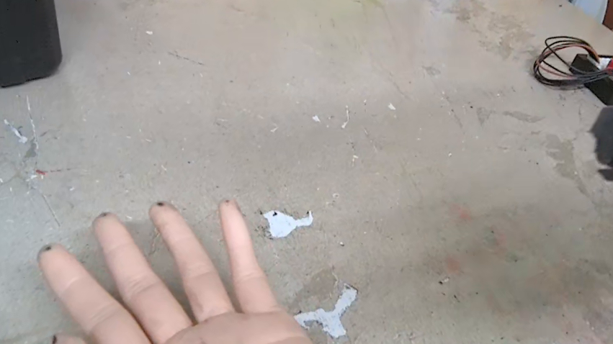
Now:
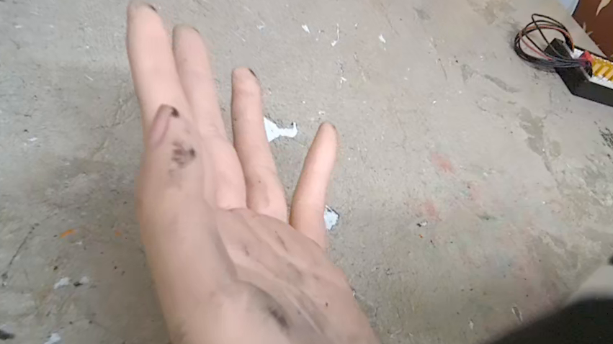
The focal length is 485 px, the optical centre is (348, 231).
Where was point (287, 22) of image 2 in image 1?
[298, 118]
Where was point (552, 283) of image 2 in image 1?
[596, 313]
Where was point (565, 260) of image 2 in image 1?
[610, 285]
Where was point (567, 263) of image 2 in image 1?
out of view
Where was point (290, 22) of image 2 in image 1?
[301, 117]
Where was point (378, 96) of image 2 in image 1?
[391, 164]
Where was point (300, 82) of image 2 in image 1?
[313, 171]
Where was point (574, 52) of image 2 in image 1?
[600, 62]
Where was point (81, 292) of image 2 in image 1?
out of view
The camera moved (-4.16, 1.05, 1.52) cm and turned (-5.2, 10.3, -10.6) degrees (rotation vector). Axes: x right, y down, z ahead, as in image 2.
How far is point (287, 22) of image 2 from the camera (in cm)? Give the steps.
In image 1: (298, 118)
Lens distortion: small, but non-square pixels can throw off triangulation
Depth ≈ 33.4 cm
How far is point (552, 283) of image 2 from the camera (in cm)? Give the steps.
In image 1: (596, 313)
Lens distortion: small
Without the rotation = (596, 313) rotated by (5.2, -10.3, 10.6) degrees = (479, 297)
Shift in x = 479 - 552 = -73 px
Pixels from centre = 479 - 348 = 131 px
Depth = (focal length × move right - pixels from centre × move ahead) / shift = (485 × (-4.16) - 131 × 1.52) / (-73) = (-2017.6 - 199.12) / (-73) = -2216.72 / (-73) = 30.4 cm
